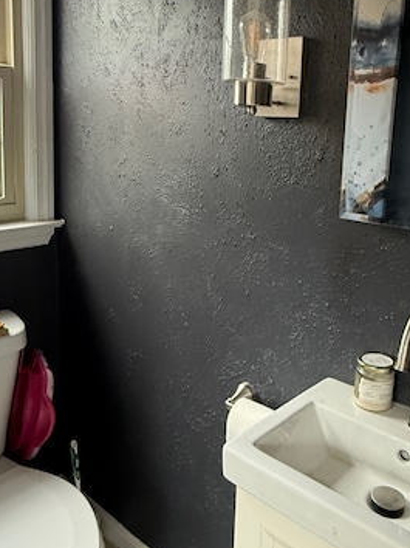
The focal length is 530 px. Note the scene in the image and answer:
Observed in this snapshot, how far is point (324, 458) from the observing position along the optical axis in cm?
114

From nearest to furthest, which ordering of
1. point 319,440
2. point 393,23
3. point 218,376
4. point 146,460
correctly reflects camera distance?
1. point 393,23
2. point 319,440
3. point 218,376
4. point 146,460

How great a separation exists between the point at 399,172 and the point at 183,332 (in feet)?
2.57

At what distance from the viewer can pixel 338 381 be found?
1211mm

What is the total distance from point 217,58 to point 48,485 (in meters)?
1.23

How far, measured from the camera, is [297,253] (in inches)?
48.1

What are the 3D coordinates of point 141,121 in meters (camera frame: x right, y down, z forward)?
(-0.18, -0.45, 1.51)

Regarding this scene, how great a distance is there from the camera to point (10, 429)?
1.83m

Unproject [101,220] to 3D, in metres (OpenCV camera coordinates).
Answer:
(-0.33, -0.18, 1.74)

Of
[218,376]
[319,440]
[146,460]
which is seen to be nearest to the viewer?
[319,440]

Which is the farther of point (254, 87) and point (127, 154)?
point (127, 154)

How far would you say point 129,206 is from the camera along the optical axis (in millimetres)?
1617

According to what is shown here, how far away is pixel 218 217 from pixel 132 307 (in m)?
0.48

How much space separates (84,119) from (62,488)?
1087 millimetres

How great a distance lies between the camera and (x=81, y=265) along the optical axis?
1.87 metres

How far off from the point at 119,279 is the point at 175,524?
0.77 meters

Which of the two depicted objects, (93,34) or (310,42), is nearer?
(310,42)

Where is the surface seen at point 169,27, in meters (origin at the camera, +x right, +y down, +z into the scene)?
(-0.09, -0.66, 1.36)

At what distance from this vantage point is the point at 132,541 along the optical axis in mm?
1931

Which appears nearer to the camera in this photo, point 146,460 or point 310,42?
point 310,42

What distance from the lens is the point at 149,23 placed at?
1412mm

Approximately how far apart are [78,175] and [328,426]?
1146 mm

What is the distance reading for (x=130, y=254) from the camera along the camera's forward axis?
1.66 m
